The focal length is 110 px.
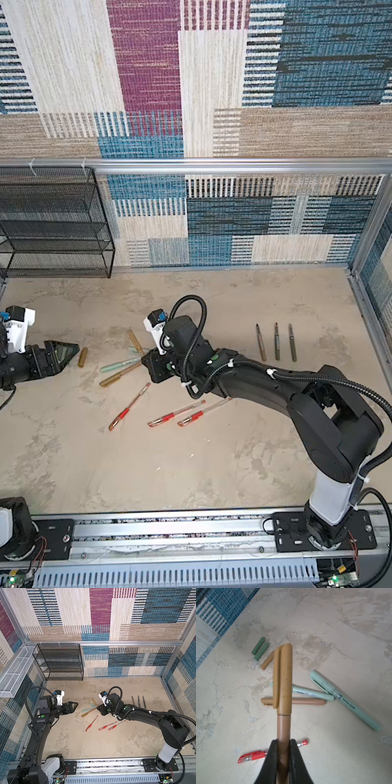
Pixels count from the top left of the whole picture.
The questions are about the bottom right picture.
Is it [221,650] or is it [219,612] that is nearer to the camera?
[221,650]

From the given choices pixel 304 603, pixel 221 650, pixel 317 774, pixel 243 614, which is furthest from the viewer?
pixel 243 614

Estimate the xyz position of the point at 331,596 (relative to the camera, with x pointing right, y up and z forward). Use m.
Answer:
(0.100, 0.225, 0.305)

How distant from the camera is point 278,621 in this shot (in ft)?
1.12

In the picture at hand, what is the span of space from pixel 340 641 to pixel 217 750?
1.210 ft

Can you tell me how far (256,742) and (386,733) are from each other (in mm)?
226

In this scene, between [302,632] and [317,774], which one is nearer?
[317,774]

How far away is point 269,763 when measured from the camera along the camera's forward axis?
6.7 cm

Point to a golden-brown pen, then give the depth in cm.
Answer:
(283, 725), 8.7 cm

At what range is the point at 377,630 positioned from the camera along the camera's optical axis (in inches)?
9.16

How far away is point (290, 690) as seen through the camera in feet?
0.30

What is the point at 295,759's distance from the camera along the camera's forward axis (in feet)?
0.24

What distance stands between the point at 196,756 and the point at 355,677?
0.41m

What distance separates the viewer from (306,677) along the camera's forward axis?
245 millimetres

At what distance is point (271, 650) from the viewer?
1.014 feet

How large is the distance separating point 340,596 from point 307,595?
99 millimetres

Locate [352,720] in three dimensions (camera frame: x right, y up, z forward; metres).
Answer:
(0.095, -0.053, 0.193)

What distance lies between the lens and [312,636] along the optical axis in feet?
0.92
